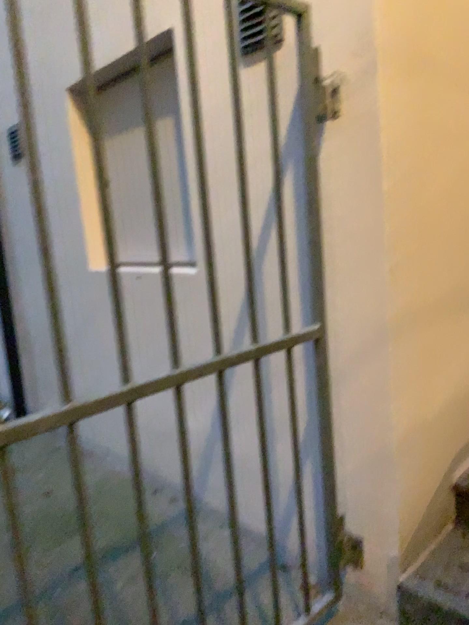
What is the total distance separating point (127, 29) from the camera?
210 cm

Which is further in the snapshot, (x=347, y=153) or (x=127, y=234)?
(x=127, y=234)

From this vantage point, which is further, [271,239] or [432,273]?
[271,239]

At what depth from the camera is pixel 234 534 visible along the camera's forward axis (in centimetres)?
175

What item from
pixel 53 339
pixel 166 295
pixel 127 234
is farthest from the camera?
pixel 53 339

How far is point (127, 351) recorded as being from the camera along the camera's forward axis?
2361 millimetres

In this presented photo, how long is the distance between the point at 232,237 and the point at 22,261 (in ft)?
6.46

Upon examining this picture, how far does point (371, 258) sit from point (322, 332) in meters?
0.29

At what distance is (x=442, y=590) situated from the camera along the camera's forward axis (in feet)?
4.71

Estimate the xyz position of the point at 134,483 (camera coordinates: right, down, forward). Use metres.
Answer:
(-0.22, 0.39, 1.15)

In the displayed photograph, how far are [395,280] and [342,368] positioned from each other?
1.00 ft

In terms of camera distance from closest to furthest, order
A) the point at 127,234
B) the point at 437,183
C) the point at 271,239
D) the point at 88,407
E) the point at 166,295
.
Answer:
the point at 88,407
the point at 437,183
the point at 271,239
the point at 166,295
the point at 127,234

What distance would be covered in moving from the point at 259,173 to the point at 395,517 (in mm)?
1110

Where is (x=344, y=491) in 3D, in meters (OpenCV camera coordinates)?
(0.34, 0.58, 1.63)

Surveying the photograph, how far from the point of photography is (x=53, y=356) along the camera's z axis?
3248 mm

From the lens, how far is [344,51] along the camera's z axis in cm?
135

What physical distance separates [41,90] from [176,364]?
1.49 meters

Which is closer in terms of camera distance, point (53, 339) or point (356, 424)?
point (356, 424)

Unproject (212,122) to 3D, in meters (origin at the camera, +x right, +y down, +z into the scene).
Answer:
(-0.07, -0.62, 1.76)

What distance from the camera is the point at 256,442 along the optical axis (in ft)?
6.22

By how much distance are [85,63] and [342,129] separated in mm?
1502

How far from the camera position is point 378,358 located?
4.74ft

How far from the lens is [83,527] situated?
159 centimetres
